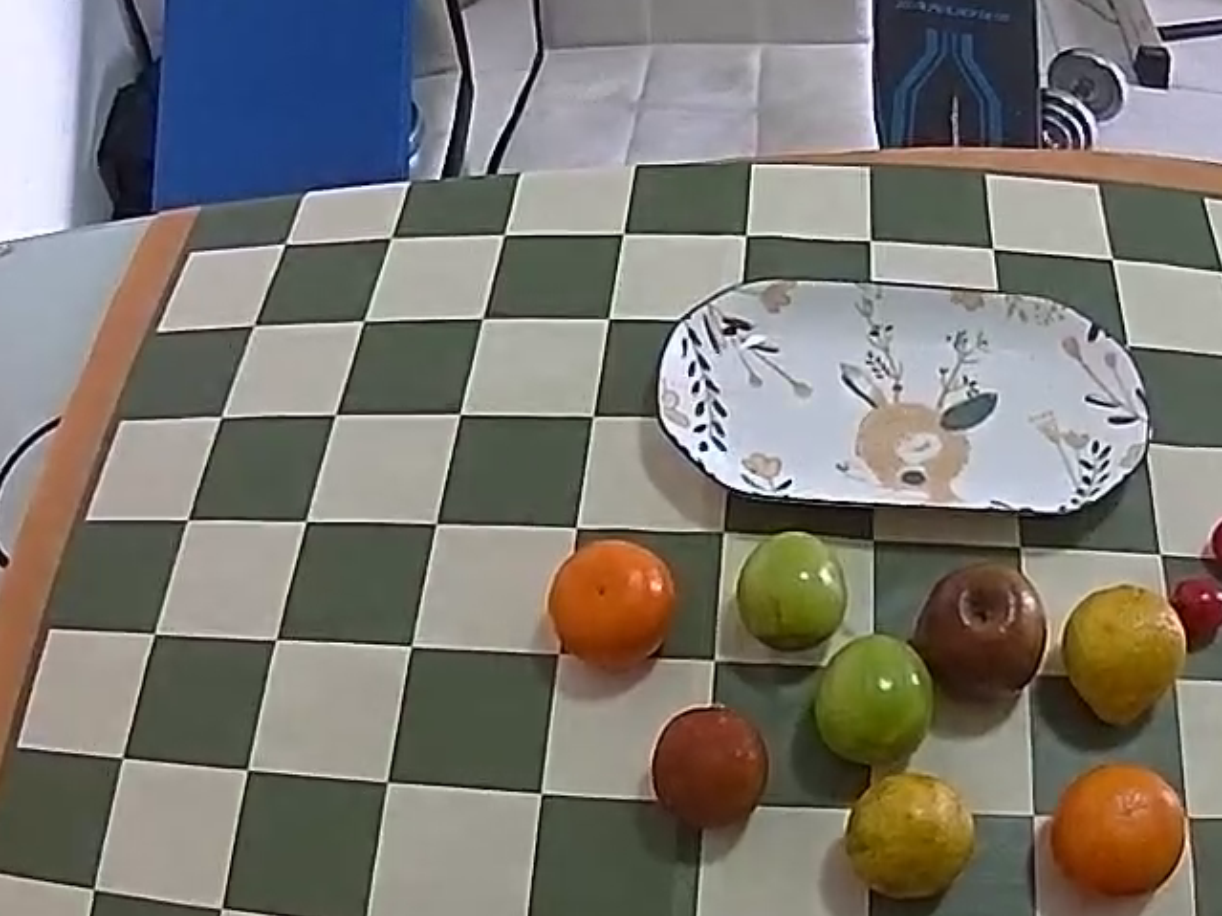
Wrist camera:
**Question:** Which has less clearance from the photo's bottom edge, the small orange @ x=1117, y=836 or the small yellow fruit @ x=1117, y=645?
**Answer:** the small orange

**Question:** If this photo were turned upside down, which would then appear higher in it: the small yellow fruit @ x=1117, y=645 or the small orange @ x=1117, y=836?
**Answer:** the small orange

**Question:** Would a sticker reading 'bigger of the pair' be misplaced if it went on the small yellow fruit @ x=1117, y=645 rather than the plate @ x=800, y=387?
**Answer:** yes

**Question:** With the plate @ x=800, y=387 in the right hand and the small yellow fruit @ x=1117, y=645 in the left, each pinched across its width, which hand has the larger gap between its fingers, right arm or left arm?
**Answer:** right arm

